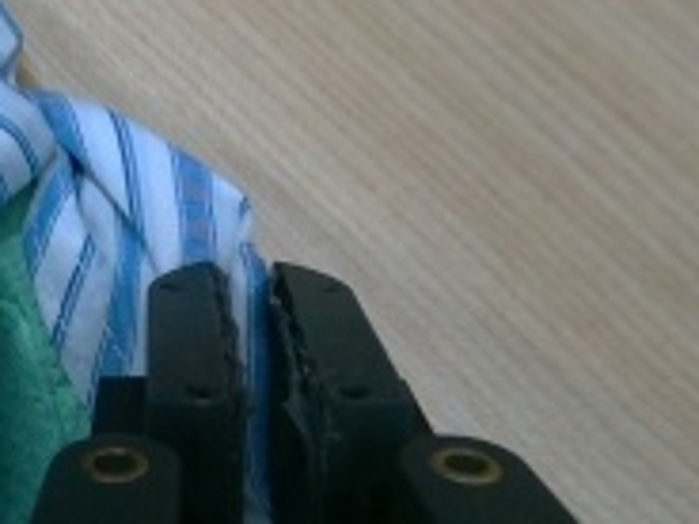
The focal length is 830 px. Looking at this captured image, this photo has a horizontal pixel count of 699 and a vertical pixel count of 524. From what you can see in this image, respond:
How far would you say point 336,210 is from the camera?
12.9 centimetres

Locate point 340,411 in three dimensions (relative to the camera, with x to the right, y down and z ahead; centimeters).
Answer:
(-0.1, 1.3, 7.3)

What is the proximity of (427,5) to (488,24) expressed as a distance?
1.0cm

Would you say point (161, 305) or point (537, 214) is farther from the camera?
point (537, 214)

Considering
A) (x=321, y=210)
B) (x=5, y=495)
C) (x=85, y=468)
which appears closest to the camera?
(x=85, y=468)

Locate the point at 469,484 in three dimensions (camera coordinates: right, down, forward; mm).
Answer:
(9, 18, 70)

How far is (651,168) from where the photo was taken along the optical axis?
13.8cm

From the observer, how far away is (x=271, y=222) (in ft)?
0.418

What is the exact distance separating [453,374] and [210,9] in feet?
0.234

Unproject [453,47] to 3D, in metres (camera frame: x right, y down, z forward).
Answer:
(0.016, -0.035, 0.141)

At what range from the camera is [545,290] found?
0.424 feet

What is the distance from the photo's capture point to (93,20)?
135mm

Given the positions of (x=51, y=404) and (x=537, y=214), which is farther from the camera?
(x=537, y=214)

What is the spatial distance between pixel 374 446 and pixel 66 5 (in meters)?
0.100

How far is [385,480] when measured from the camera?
0.074m

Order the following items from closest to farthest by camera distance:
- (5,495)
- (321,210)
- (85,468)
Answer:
1. (85,468)
2. (5,495)
3. (321,210)

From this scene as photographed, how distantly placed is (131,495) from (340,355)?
2.6 centimetres

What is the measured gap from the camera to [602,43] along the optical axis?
145mm

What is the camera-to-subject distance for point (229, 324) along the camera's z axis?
0.083 m

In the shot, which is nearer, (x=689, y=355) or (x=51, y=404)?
(x=51, y=404)

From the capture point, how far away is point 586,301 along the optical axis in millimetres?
130

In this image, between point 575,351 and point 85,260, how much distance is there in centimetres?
7.2
